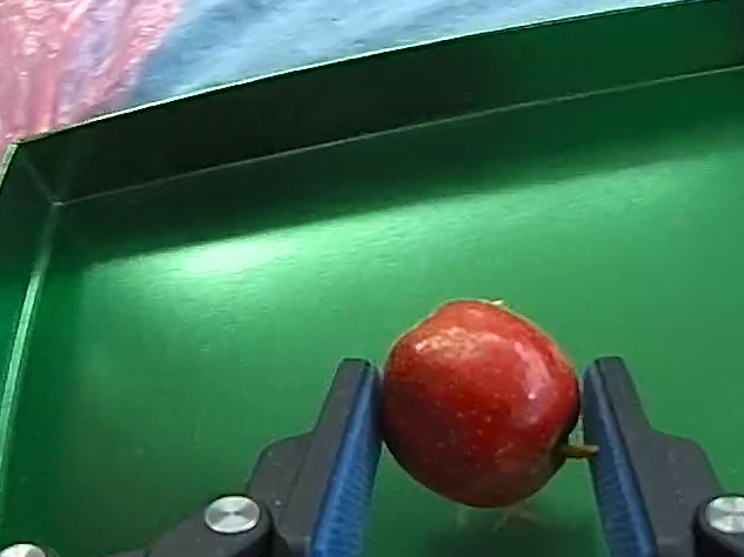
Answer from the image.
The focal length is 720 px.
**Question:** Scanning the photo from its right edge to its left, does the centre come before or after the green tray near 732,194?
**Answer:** after

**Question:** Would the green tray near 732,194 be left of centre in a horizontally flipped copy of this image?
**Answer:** yes

